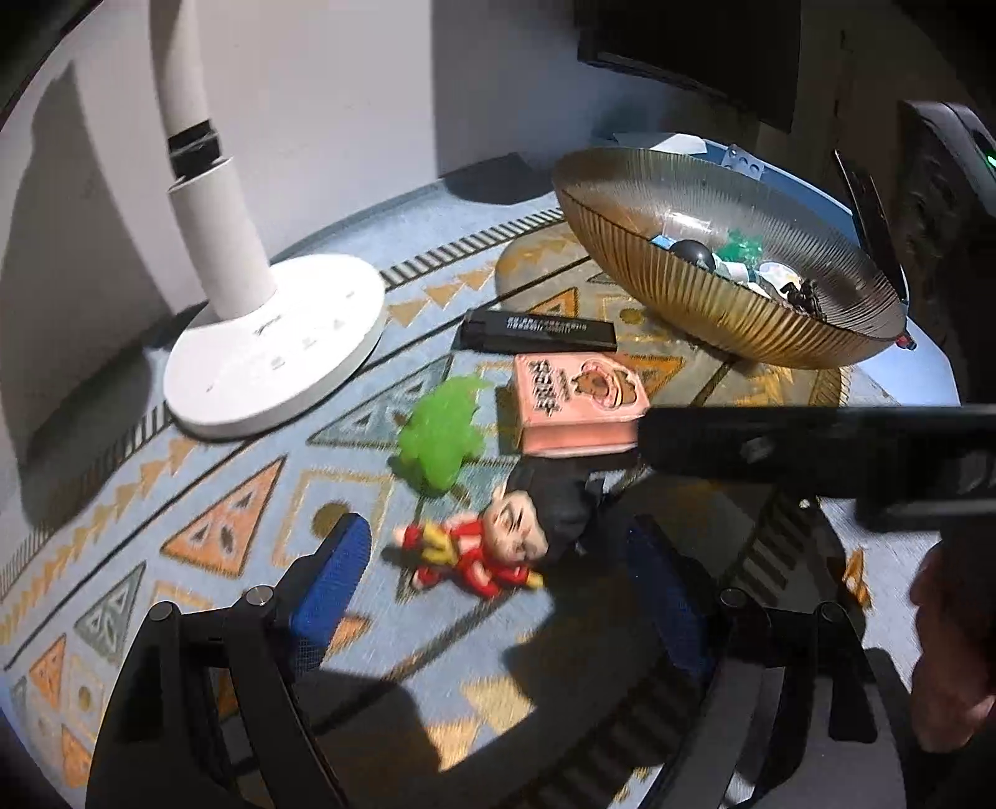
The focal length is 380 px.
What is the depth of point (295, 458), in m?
0.158
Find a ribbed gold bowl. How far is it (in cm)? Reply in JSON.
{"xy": [620, 198], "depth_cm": 27.6}
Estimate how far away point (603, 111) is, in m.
0.371
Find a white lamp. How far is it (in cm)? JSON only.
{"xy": [278, 335], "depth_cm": 18.7}
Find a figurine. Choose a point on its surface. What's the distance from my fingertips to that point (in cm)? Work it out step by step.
Where the fingertips would meet: at (493, 515), depth ≈ 13.1 cm
Figurine: at (437, 439), depth ≈ 13.9 cm
Forward = object depth - fingertip depth = 13.9 - 13.1 = 0.8 cm
Right of the fingertips ≈ -2.1 cm
Down from the fingertips ≈ -2.6 cm
Straight-line distance = √(forward² + right² + down²) = √(0.8² + (-2.1)² + (-2.6)²) = 3.4 cm
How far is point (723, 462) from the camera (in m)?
0.080
